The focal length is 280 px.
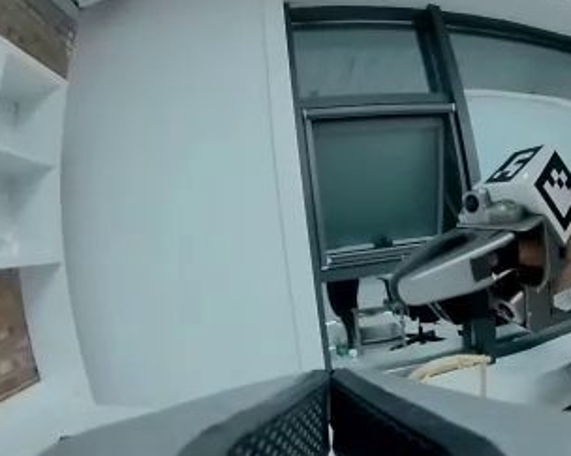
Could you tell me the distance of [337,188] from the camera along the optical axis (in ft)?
5.224

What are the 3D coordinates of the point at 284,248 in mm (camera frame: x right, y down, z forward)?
(-5, 82, 1127)

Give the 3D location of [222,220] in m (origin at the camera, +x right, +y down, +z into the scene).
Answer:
(-0.255, -0.031, 1.145)

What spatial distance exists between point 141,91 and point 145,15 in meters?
0.467

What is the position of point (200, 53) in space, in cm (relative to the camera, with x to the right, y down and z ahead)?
(-40.9, -80.1, 118.8)

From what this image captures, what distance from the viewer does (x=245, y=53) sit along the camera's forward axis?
1.175 metres

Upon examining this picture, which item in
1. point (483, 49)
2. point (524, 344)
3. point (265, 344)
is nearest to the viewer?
point (265, 344)

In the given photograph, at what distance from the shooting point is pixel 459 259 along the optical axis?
0.196m

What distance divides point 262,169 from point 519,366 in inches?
66.82

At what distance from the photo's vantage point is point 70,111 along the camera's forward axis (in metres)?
1.231

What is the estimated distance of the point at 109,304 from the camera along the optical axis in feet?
3.811

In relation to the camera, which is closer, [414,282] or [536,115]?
[414,282]

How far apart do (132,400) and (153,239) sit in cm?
76.8

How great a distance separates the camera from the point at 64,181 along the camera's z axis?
121.4 centimetres

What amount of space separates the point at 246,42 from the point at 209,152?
55.2 cm

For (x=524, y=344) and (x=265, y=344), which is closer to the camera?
(x=265, y=344)

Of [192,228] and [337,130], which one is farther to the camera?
[337,130]

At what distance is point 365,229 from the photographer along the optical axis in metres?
1.628

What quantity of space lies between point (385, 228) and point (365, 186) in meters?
0.281

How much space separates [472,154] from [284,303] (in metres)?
1.253

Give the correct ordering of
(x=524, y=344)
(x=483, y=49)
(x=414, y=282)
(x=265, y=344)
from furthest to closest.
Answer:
(x=483, y=49)
(x=524, y=344)
(x=265, y=344)
(x=414, y=282)

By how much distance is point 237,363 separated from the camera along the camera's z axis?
3.660 feet

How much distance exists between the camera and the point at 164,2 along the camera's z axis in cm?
122.1
